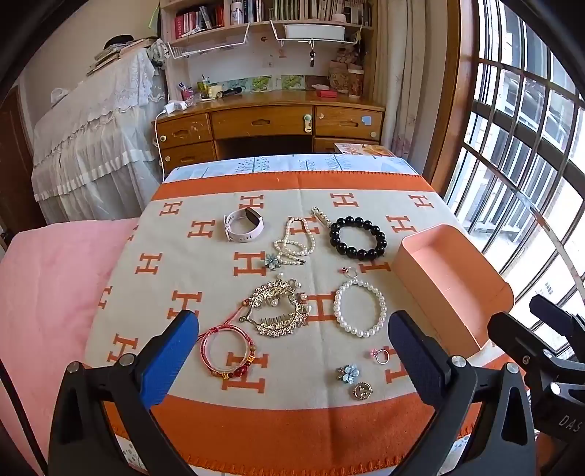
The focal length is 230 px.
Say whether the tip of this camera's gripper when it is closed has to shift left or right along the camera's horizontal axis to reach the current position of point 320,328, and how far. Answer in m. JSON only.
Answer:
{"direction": "right", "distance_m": 0.033}

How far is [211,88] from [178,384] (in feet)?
4.93

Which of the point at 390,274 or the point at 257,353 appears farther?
the point at 390,274

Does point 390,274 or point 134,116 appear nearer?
point 390,274

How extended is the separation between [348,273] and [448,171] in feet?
2.81

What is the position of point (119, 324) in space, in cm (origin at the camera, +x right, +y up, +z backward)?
(-24.3, -10.8, -23.6)

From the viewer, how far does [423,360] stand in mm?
70

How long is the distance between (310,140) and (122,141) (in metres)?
1.01

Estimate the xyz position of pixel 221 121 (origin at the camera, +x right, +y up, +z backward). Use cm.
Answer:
(-33.9, 61.6, -93.0)

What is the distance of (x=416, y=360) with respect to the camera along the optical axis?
7.5cm

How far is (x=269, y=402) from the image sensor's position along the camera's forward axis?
0.610ft

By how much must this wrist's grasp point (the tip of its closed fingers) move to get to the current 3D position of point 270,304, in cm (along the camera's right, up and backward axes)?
(-2.5, -3.3, -13.5)

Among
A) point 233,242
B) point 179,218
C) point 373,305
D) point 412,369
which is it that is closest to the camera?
point 412,369

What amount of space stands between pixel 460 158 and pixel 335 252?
0.84 meters

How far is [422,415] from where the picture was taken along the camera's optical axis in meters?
0.16

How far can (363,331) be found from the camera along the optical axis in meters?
0.23

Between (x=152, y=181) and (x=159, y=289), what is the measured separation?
1.12 metres

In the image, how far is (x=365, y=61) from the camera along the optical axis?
93.7 centimetres

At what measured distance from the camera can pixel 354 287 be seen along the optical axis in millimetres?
280

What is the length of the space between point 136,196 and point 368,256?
4.392ft

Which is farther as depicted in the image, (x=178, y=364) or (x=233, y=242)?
(x=233, y=242)

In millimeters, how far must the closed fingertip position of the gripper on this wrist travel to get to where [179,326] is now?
65

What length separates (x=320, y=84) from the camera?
1151 millimetres

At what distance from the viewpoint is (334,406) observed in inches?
7.10

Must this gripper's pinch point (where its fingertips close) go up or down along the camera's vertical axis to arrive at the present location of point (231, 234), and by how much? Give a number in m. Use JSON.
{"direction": "up", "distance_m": 0.055}

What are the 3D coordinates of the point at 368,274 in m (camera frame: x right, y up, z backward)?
(0.105, -0.035, -0.293)

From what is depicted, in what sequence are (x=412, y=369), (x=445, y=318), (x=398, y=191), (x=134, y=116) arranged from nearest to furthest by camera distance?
(x=412, y=369), (x=445, y=318), (x=398, y=191), (x=134, y=116)
